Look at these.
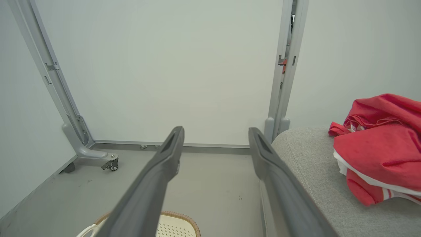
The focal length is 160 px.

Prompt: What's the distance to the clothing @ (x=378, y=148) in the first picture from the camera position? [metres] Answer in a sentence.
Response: The clothing @ (x=378, y=148) in the first picture lies at roughly 0.203 meters from the camera.

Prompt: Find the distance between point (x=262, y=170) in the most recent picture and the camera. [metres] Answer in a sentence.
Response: Seen from the camera, point (x=262, y=170) in the most recent picture lies at a depth of 0.082 meters.

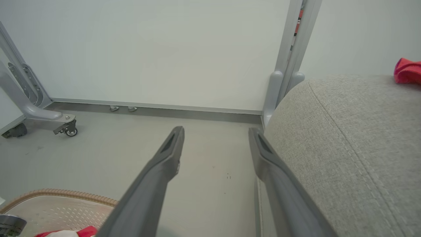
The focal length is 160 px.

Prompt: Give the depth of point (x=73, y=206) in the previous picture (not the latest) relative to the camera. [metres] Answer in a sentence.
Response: The camera sees point (x=73, y=206) in the previous picture (not the latest) at a depth of 0.633 meters.

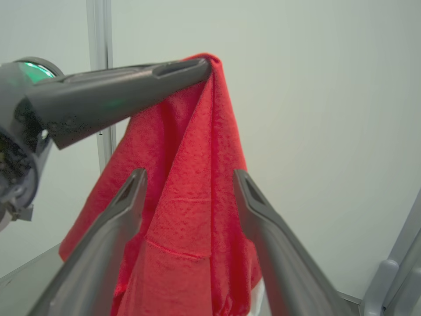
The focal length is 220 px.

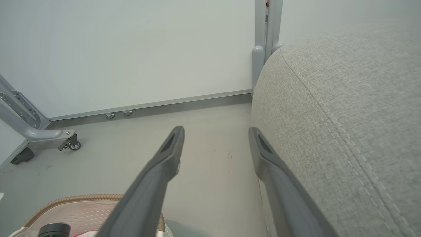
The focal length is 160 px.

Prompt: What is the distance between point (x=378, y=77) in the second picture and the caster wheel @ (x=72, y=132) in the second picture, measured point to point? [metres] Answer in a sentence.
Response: A string stretched from point (x=378, y=77) in the second picture to the caster wheel @ (x=72, y=132) in the second picture would measure 0.875 meters.

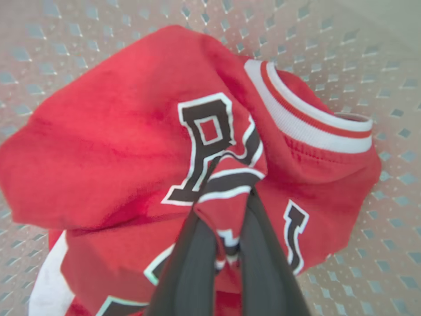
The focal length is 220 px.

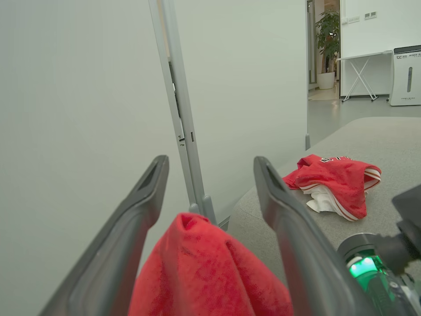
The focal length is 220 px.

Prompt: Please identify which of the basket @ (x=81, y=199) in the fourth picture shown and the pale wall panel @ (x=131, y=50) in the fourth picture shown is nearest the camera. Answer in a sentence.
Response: Between the basket @ (x=81, y=199) in the fourth picture shown and the pale wall panel @ (x=131, y=50) in the fourth picture shown, the one that comes first in depth is the basket.

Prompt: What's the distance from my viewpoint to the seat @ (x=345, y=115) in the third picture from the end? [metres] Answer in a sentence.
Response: Judging by eye, the seat @ (x=345, y=115) in the third picture from the end is 0.132 meters from the camera.

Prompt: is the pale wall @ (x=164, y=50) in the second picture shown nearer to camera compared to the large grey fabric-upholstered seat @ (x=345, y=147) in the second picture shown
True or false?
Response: false

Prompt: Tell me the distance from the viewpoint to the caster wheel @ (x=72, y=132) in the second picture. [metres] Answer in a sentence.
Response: The caster wheel @ (x=72, y=132) in the second picture sits 0.610 meters from the camera.

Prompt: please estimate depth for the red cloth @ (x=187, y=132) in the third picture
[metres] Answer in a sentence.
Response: The red cloth @ (x=187, y=132) in the third picture is at a depth of 0.119 meters.

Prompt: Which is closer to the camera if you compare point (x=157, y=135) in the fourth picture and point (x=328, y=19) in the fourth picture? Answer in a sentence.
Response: When point (x=157, y=135) in the fourth picture and point (x=328, y=19) in the fourth picture are compared by distance to the camera, the closer is point (x=328, y=19) in the fourth picture.

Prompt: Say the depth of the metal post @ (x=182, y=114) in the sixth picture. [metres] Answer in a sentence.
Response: Relative to the camera, the metal post @ (x=182, y=114) in the sixth picture sits at a depth of 0.726 meters.

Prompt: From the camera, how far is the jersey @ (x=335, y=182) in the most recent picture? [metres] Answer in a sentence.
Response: The jersey @ (x=335, y=182) in the most recent picture is at a depth of 0.447 meters.

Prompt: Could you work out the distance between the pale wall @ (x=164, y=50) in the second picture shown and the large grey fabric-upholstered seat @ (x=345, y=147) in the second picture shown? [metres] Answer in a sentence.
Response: As the crow flies, the pale wall @ (x=164, y=50) in the second picture shown to the large grey fabric-upholstered seat @ (x=345, y=147) in the second picture shown is 0.521 meters.

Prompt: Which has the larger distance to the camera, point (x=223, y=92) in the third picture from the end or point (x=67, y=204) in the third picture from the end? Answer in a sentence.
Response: Seen from the camera, of point (x=223, y=92) in the third picture from the end and point (x=67, y=204) in the third picture from the end the further one is point (x=223, y=92) in the third picture from the end.

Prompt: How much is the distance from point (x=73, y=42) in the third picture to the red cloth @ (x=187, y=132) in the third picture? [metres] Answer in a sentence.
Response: The straight-line distance between point (x=73, y=42) in the third picture and the red cloth @ (x=187, y=132) in the third picture is 0.729 meters.

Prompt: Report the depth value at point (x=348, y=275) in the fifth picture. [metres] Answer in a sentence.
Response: Point (x=348, y=275) in the fifth picture is at a depth of 0.139 meters.

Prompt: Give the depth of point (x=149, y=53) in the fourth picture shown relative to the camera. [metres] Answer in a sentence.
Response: Judging by eye, point (x=149, y=53) in the fourth picture shown is 0.531 meters from the camera.

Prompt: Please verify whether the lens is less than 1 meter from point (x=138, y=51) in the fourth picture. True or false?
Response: true

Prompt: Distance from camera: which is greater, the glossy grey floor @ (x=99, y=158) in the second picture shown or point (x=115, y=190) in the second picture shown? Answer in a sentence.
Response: Of the glossy grey floor @ (x=99, y=158) in the second picture shown and point (x=115, y=190) in the second picture shown, the more remote from the camera is the glossy grey floor @ (x=99, y=158) in the second picture shown.

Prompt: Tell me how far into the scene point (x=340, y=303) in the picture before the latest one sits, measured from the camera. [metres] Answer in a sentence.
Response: The depth of point (x=340, y=303) in the picture before the latest one is 0.139 meters.

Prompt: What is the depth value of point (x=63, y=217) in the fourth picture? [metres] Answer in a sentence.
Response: Point (x=63, y=217) in the fourth picture appears at a camera distance of 0.327 meters.

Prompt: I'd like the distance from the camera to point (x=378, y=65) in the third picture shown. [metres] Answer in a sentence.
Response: The camera's distance to point (x=378, y=65) in the third picture shown comes out to 0.505 meters.

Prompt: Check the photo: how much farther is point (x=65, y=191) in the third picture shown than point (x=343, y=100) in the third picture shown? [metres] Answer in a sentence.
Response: Relative to the camera, point (x=65, y=191) in the third picture shown is deeper than point (x=343, y=100) in the third picture shown by 0.118 meters.

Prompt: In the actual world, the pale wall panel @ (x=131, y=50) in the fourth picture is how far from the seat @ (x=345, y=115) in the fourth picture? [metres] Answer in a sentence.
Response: From the pale wall panel @ (x=131, y=50) in the fourth picture to the seat @ (x=345, y=115) in the fourth picture it is 0.583 meters.

